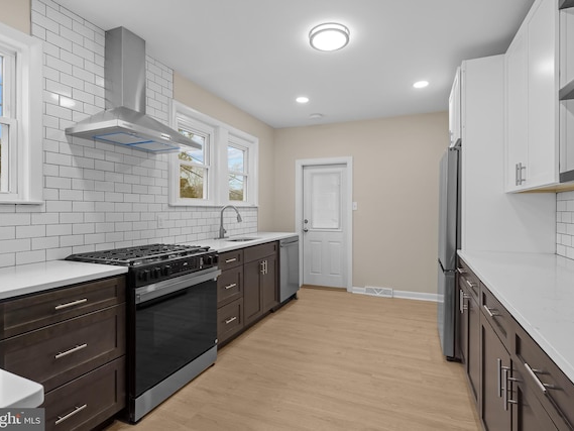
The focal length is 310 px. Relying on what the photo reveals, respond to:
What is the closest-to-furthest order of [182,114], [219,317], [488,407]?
[488,407] → [219,317] → [182,114]

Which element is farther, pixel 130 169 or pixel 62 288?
pixel 130 169

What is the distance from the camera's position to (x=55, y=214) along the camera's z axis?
7.20ft

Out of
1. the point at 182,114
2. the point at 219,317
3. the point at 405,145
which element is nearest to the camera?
the point at 219,317

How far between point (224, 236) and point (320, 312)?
1.54m

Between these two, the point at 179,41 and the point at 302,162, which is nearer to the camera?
the point at 179,41

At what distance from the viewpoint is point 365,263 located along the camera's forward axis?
479cm

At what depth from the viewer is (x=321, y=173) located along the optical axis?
206 inches

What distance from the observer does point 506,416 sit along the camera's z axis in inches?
47.4

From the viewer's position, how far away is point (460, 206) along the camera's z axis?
255cm

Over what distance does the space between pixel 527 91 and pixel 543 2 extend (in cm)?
47

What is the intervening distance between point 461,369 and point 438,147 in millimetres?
2980

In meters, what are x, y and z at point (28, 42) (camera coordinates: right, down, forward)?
(-1.62, -1.08, 2.03)

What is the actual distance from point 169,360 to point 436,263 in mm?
3666

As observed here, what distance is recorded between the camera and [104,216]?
2.51 m

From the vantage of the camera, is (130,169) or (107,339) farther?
(130,169)

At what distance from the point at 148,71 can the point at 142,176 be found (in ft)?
3.18

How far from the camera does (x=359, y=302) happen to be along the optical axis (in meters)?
4.37

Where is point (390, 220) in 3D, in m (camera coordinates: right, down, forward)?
(1.55, 0.07, 4.63)

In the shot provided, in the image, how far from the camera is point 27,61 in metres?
2.04

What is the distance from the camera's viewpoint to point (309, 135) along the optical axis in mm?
5185

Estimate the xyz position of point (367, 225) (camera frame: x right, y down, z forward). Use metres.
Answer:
(1.24, 0.15, 4.78)

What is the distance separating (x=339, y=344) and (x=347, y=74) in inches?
107
